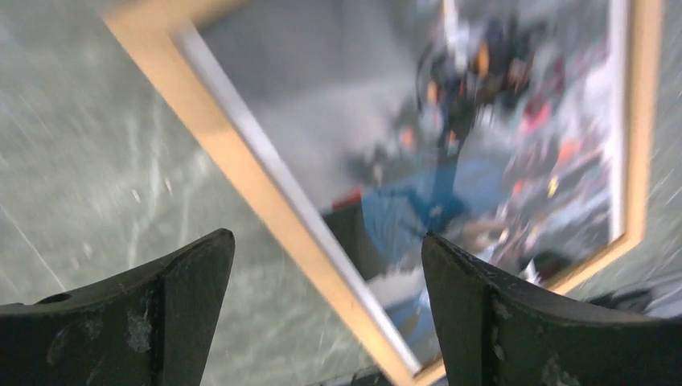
how far away is the surface at [332, 67] from the camera in this shot

Around 21.8 cm.

how far away is the surface at [342, 355] from the camera in this shot

Around 35.4 cm.

how far away is the surface at [483, 163] from the camera in this shot

Around 28.6 cm.

how far away is the surface at [382, 152] from the camera in this shot

Around 25.1 cm.

how far away is the surface at [43, 200] from the camera in this shot

Around 20.1 cm.

how far away is the surface at [101, 232] from the camera in this shot

Around 22.0 cm.

How far into the scene is the surface at [231, 189], counting from the camera?

I'd say 23.6 cm.

Measure the straight-line distance from the surface at [231, 189] to the surface at [101, 232].

That's roughly 8.5 cm.

